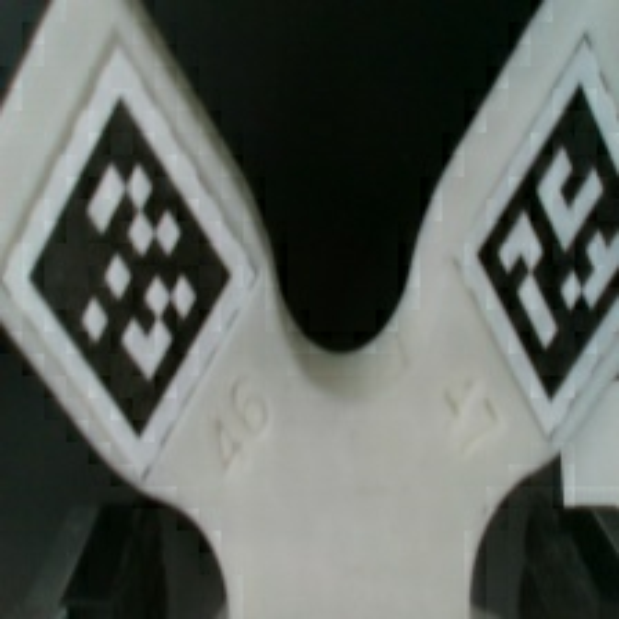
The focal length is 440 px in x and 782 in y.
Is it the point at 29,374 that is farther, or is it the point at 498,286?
the point at 29,374

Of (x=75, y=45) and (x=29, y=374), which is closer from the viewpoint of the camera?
(x=75, y=45)

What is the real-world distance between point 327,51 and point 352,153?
0.013 metres

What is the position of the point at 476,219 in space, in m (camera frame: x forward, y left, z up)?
(0.066, -0.025, 0.007)

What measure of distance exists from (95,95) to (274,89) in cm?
4.4

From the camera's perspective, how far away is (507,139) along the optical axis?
66 mm

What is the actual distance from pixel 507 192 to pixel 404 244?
0.118 ft

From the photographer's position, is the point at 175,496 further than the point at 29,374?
No

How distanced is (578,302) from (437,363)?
0.076 feet

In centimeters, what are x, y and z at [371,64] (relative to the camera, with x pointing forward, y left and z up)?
(9.5, -1.3, 2.9)

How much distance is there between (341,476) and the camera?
0.069 m

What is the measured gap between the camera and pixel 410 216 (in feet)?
0.329

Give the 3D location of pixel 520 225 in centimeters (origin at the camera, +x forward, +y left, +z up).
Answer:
(6.7, -3.2, 0.7)

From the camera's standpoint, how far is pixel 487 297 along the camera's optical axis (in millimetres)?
68

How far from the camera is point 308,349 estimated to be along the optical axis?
0.073m

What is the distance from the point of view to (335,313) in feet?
0.338

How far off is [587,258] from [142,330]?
6.8cm

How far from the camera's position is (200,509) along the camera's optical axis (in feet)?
0.220

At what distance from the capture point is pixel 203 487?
6.7 centimetres

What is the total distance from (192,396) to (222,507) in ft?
0.037

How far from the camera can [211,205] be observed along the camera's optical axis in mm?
60
